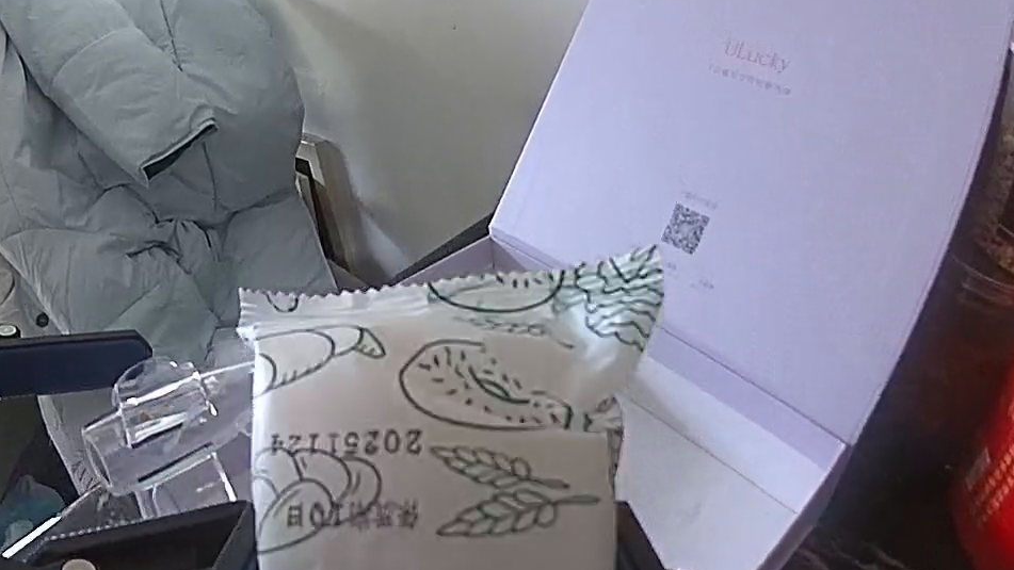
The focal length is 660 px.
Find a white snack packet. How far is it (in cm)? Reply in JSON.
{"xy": [444, 458], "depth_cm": 9.5}
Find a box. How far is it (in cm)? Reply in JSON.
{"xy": [763, 139], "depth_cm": 25.3}
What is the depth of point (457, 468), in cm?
9.4
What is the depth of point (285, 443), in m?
0.101
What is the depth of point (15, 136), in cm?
60.5
